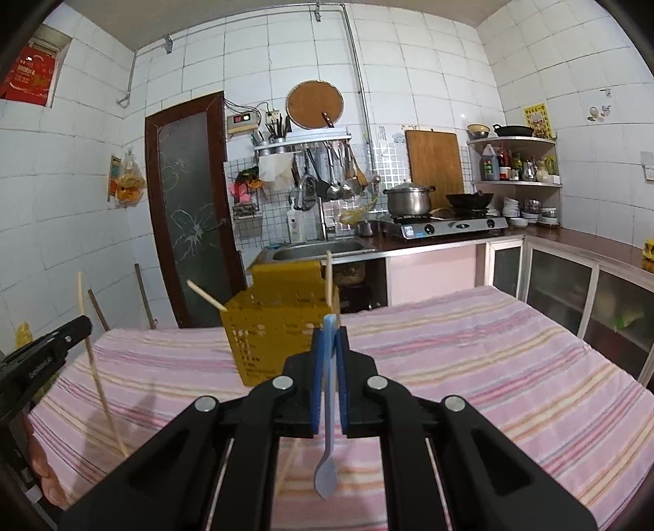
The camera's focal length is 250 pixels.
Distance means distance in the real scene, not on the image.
The straight-line distance between the spot at (x=516, y=345) and the spot at (x=515, y=186) is 1948 mm.
From where the picture was taken, the spot at (x=302, y=421) is about 62 mm away.
In the comparison between the spot at (x=148, y=359) and the spot at (x=374, y=480), the closer to the camera is the spot at (x=374, y=480).
The z-distance from the camera to the spot at (x=534, y=199) is 1403 mm.
The spot at (x=516, y=345) lies at roughly 310 mm from the camera.
From the camera, the spot at (x=515, y=186) is more distant than the spot at (x=162, y=137) by 230 mm.
The spot at (x=148, y=359) lies at a distance from the spot at (x=374, y=480) of about 465 mm.
The spot at (x=162, y=137) and the spot at (x=534, y=199) sit about 2809 mm from each other.
